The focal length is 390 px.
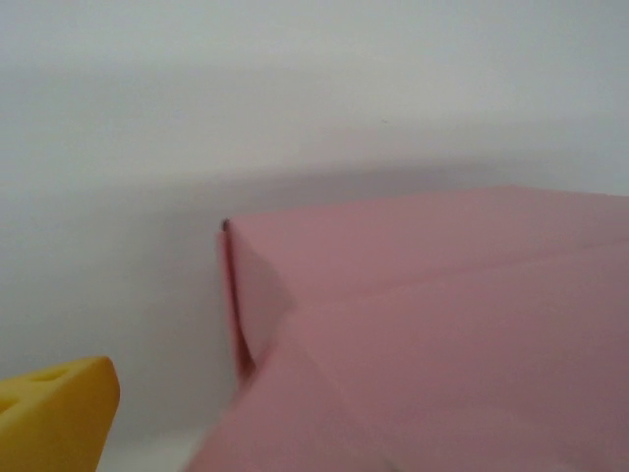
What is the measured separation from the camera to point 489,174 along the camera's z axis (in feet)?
0.80

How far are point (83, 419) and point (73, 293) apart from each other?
0.335ft

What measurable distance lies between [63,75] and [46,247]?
9.3 centimetres

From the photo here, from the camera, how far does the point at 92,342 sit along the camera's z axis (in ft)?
0.53

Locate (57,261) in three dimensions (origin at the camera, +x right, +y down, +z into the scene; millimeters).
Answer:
(-112, 11, 168)

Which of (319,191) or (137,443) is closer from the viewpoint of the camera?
(137,443)

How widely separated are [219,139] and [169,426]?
0.458ft

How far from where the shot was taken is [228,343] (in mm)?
174

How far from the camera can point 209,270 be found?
183 millimetres

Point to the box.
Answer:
(442,324)

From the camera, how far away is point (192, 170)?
19.7 centimetres

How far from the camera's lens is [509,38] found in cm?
29.3

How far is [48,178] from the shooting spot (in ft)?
0.59

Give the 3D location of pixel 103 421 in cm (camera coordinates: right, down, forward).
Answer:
(-4.8, 4.3, 8.9)

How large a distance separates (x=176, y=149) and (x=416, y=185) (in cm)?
13.6

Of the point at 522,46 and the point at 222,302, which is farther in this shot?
the point at 522,46

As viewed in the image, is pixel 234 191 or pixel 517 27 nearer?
pixel 234 191

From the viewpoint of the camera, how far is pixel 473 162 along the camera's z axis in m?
0.24
